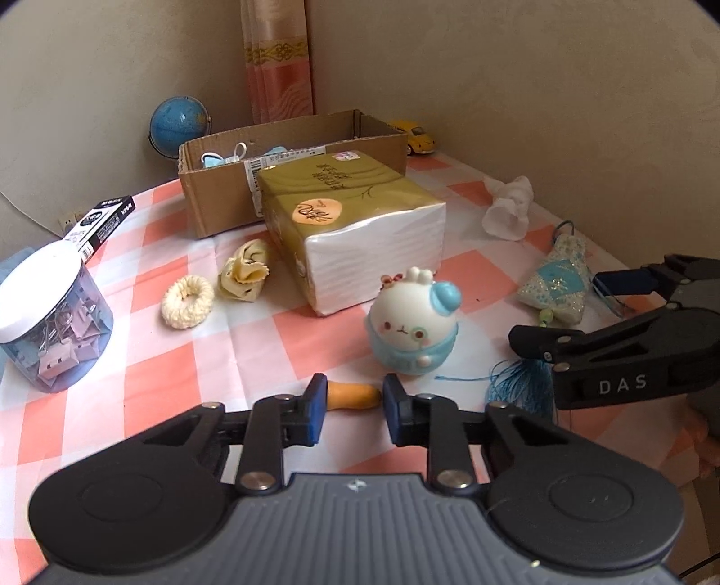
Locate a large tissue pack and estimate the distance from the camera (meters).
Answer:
(356,234), 0.183 meters

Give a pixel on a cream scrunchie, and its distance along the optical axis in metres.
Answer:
[188, 303], 0.219 metres

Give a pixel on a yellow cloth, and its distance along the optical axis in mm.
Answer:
[245,275], 199 mm

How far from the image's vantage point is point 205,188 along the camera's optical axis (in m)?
0.26

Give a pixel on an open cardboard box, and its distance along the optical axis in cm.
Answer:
(216, 198), 26.9 cm

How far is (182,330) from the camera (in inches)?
8.17

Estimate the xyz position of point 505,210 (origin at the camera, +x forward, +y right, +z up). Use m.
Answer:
(0.259, 0.128, 0.079)

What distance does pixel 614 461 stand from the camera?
5.3 cm

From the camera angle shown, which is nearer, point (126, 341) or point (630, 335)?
point (630, 335)

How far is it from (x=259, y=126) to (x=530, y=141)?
320mm

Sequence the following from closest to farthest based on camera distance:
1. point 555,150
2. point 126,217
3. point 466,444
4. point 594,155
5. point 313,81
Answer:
point 466,444 < point 594,155 < point 555,150 < point 126,217 < point 313,81

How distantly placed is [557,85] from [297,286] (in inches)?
12.88

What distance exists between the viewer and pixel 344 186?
21.3 cm

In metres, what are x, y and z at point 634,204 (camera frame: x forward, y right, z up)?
(0.220, 0.260, 0.092)

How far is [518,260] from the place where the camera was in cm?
24.8

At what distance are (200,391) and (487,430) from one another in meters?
0.15

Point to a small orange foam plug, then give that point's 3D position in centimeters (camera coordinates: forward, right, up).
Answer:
(356, 395), at (15.6, 0.0, -4.4)

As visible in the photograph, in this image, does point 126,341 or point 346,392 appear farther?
point 126,341

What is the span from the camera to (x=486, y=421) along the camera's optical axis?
3.62 inches

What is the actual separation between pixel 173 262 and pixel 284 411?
23.0 centimetres

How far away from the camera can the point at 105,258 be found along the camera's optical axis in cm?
29.0

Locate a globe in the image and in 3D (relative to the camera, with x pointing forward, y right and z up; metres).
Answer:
[180,122], at (0.826, -0.542, 0.559)

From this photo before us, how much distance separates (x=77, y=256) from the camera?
0.18 meters
